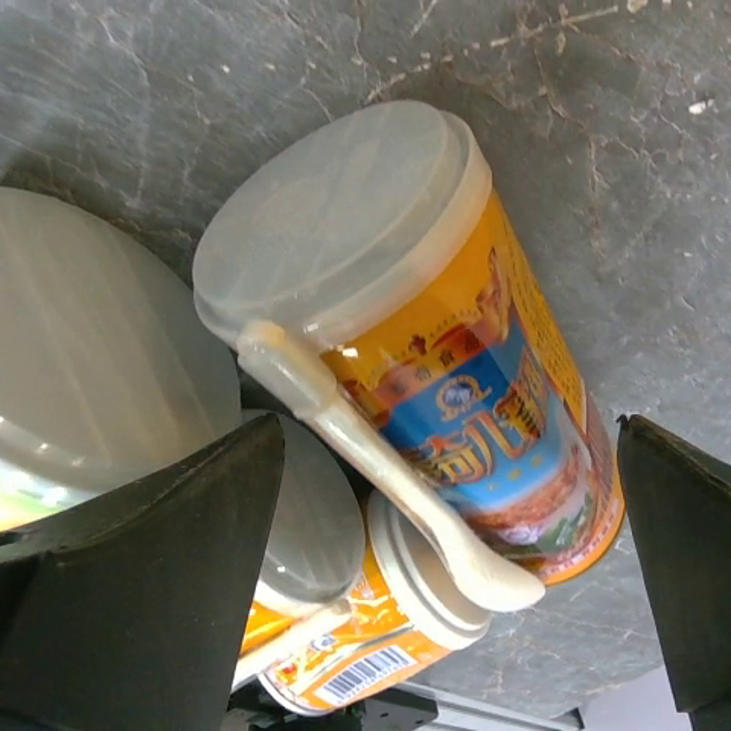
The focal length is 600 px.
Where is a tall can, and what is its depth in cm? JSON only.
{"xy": [369, 239], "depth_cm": 10.0}
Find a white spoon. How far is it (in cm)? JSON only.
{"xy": [277, 358], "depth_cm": 10.1}
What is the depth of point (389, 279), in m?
0.100
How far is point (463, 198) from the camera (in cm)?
10.6
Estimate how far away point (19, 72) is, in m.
0.121
